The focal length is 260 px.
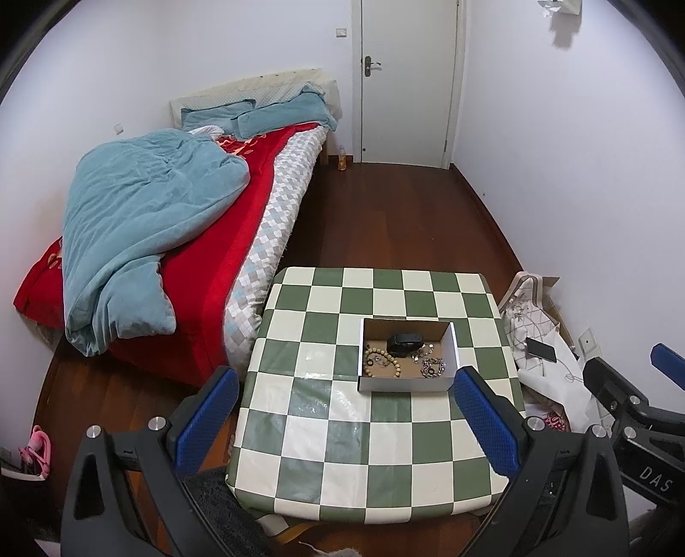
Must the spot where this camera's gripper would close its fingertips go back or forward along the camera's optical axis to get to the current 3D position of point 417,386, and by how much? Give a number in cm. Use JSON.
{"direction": "forward", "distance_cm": 30.5}

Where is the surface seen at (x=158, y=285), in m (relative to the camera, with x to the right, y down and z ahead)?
(-0.435, -0.012, 0.501)

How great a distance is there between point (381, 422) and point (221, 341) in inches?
15.45

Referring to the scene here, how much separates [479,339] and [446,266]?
869 mm

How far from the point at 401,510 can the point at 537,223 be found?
1343 mm

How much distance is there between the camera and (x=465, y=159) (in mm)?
1871

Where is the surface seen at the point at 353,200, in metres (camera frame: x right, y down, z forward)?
(0.065, -0.633, 1.778)

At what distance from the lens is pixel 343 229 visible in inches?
60.82

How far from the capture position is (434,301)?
605 mm

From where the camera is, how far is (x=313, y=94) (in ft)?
5.421

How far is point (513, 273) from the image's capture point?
1.283 metres

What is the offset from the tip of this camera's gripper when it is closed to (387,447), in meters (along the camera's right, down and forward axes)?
(0.074, 0.235, 0.261)

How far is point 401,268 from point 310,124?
1.241m

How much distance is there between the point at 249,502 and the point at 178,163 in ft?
3.613

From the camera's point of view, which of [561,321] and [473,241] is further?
[473,241]

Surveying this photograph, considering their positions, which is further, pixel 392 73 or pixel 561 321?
pixel 392 73

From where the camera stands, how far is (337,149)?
85.40 inches

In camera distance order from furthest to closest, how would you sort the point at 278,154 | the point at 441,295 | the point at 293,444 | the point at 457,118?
the point at 457,118, the point at 278,154, the point at 441,295, the point at 293,444

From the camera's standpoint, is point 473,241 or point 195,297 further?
point 473,241

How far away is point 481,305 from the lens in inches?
23.40

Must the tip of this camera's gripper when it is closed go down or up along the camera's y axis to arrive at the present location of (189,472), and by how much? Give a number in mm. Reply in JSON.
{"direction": "down", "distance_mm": 26}

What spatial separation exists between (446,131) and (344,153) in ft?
3.200

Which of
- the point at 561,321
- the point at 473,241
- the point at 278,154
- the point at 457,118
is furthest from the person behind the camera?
the point at 457,118

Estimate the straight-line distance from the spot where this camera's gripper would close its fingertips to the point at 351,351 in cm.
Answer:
40.2

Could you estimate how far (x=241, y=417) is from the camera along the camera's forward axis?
0.425m

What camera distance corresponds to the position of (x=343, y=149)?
2176 mm

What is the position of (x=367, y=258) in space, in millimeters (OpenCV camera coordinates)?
(122, -168, 1368)
